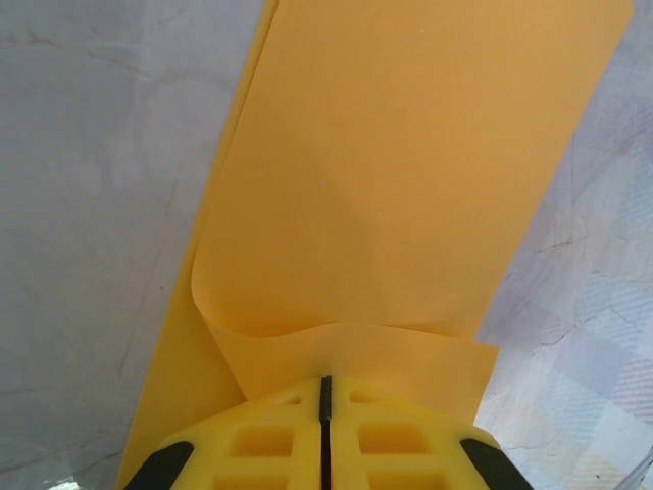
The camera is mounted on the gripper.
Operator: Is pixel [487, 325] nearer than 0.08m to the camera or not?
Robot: nope
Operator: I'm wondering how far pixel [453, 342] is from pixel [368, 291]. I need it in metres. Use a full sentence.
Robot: Taking depth into account, pixel [368, 291] and pixel [453, 342] are 0.043m apart.
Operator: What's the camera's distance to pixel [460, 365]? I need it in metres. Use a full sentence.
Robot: The camera is separated from pixel [460, 365] by 0.125m.
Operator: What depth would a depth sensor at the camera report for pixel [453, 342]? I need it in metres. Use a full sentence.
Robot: The z-distance from the camera to pixel [453, 342] is 0.117m.
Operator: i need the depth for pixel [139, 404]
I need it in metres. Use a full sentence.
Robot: Seen from the camera, pixel [139, 404] lies at a depth of 0.068m.
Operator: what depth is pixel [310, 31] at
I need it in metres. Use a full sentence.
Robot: From where the picture was taken, pixel [310, 31] is about 0.062m away.
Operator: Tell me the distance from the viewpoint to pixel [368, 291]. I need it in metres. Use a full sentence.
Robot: Measured from the camera, pixel [368, 291] is 0.090m away.
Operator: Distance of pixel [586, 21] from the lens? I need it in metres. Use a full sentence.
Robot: The camera depth at pixel [586, 21] is 0.101m.
